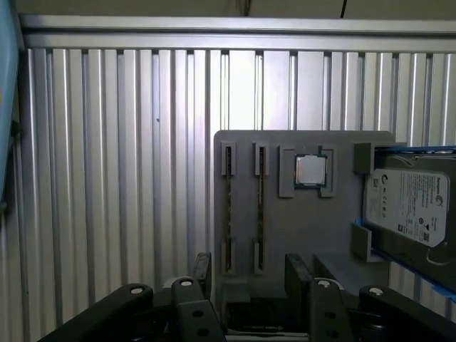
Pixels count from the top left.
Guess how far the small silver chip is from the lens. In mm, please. 309 mm
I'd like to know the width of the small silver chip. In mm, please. 34 mm
